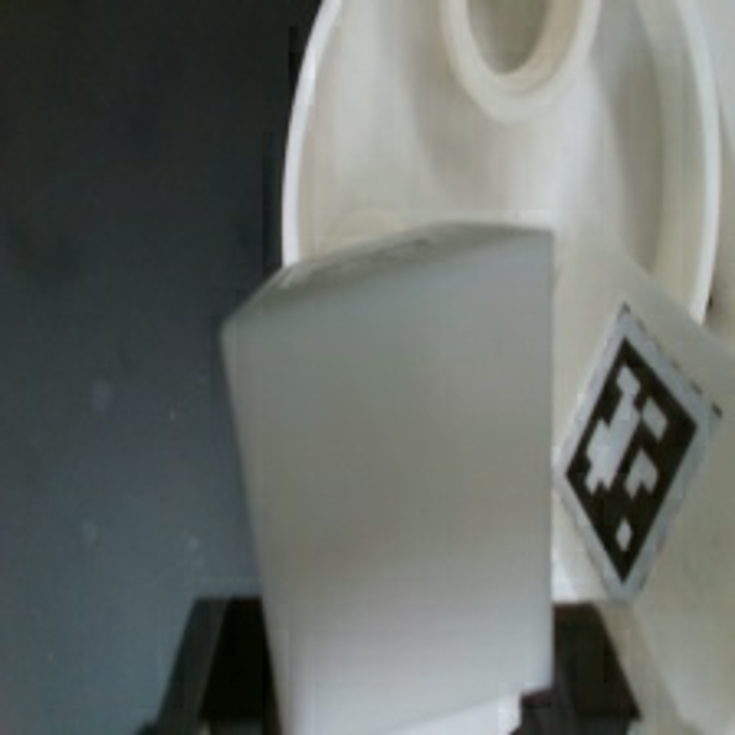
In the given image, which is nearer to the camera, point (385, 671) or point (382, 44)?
point (385, 671)

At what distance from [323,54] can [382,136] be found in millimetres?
27

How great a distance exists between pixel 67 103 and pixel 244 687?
0.120 m

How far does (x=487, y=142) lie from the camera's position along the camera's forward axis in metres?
0.144

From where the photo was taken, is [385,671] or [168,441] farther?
[168,441]

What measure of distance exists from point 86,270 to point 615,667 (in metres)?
0.152

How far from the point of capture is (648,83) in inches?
5.31

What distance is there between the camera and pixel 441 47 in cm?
14.0

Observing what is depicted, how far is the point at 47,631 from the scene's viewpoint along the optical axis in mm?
181

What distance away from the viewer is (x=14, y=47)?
0.479 feet

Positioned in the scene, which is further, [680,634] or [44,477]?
[44,477]

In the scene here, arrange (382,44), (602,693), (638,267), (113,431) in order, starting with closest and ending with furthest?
(602,693) < (638,267) < (382,44) < (113,431)

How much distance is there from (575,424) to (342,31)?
0.079m

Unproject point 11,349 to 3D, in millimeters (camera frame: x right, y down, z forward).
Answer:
(-113, -2, 162)

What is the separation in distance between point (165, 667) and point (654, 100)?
183mm

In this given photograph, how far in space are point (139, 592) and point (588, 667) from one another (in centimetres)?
15.2

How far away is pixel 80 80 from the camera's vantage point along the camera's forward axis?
147mm

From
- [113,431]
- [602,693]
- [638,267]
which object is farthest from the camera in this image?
[113,431]

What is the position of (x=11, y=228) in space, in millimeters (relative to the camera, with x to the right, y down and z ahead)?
(-108, -23, 155)

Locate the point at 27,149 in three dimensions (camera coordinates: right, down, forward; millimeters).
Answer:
(-100, -35, 151)

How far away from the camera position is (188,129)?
149mm

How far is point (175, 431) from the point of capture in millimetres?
166

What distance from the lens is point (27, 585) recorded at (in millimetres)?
178
